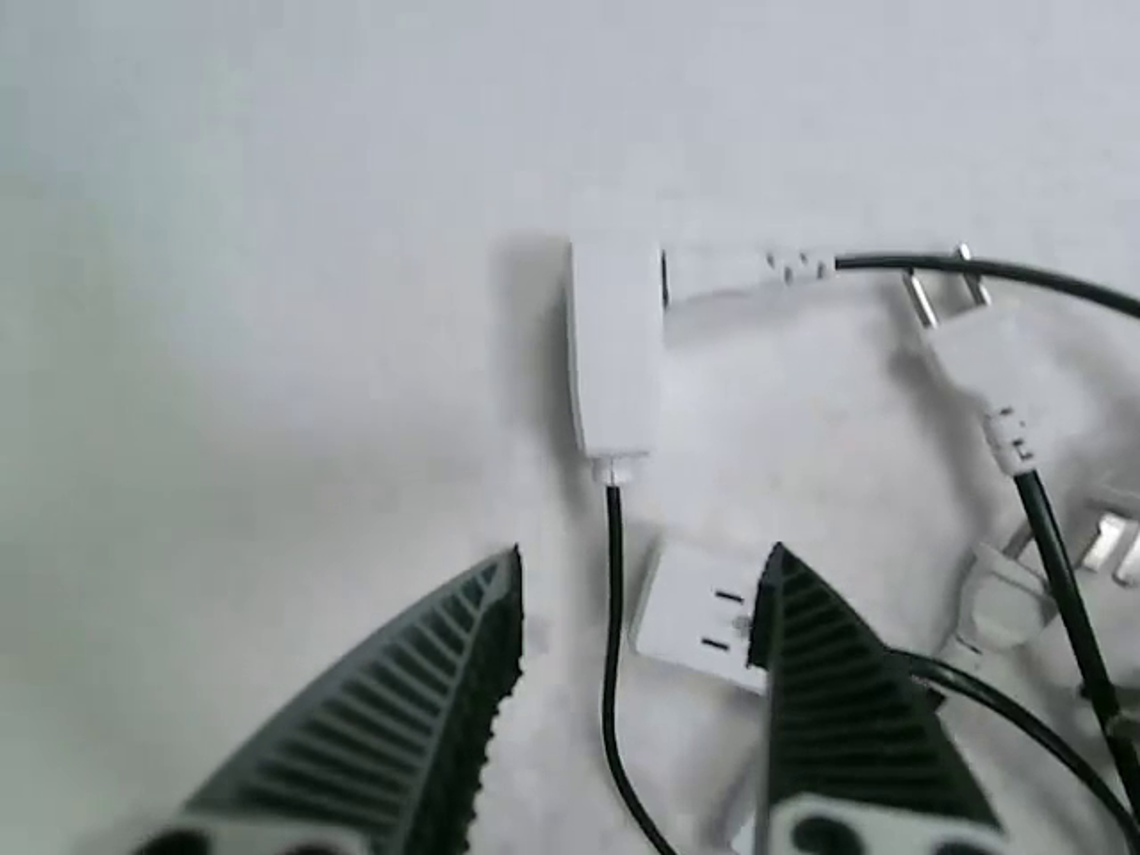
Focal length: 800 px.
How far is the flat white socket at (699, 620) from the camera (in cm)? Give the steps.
Physical span ≈ 2.9 cm
Edge pixels: (697, 670), (704, 547)
Span in the image = √((704 - 697)² + (670 - 547)²) = 123 px
Distance from the camera = focal length · physical span / span in the image = 800 · 2.9 / 123 = 18.9 cm
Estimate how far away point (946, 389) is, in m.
0.18
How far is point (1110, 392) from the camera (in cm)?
18.8
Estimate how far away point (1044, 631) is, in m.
0.20
